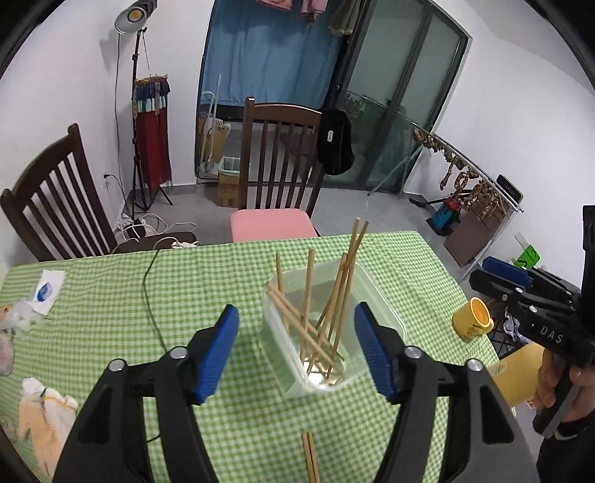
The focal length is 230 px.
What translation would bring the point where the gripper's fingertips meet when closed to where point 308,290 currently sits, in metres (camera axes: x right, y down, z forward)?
(0.016, 0.012, 0.133)

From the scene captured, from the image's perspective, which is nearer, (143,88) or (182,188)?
(143,88)

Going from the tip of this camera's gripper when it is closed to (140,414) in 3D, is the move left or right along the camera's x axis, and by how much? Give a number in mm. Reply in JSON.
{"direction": "left", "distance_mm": 60}

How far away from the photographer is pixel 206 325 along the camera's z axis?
375 millimetres

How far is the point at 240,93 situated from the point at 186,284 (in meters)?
2.689

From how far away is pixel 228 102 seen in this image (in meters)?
2.259

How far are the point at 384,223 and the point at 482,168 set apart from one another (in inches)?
52.35

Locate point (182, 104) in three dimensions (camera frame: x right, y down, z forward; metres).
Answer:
(-0.746, -0.977, 1.162)

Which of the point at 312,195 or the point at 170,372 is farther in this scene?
the point at 312,195

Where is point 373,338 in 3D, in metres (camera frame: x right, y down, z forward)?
(0.036, 0.040, 0.095)

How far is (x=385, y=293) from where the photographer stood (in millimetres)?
518

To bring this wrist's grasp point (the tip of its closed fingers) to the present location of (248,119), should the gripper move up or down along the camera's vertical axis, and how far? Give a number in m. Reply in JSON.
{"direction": "up", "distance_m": 0.532}

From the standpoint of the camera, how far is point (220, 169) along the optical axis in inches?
58.16

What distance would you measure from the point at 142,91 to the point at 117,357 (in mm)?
1285

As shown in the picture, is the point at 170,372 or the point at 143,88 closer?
the point at 170,372

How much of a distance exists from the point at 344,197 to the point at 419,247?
1619 millimetres

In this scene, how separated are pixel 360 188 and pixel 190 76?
198.8cm

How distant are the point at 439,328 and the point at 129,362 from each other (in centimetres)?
68.5

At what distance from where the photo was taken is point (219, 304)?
41.1 cm

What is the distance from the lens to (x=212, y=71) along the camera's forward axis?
6.228 ft

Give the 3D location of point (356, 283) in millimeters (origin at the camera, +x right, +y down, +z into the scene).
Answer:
(89, 48, 322)

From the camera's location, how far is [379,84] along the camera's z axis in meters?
1.536

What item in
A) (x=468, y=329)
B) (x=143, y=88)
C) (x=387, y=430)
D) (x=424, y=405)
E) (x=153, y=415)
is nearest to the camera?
(x=424, y=405)

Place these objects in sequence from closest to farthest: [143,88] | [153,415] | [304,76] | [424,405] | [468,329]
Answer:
[424,405] < [153,415] < [468,329] < [143,88] < [304,76]

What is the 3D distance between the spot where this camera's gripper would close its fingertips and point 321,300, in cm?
21.4

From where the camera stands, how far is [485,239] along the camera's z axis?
1547 millimetres

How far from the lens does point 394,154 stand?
2174 millimetres
